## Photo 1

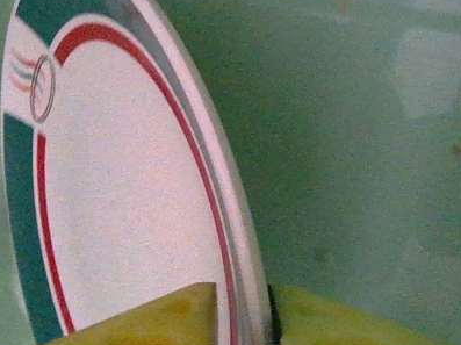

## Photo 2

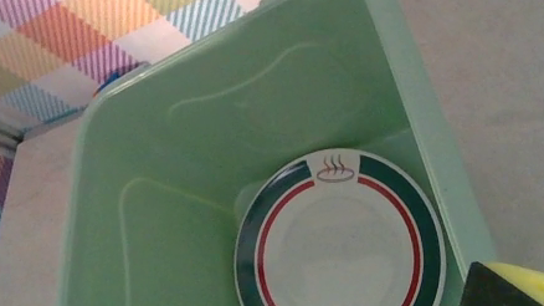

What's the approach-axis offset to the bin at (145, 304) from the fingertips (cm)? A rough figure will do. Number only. 18
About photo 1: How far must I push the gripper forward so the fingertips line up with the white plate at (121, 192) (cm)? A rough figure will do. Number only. 6
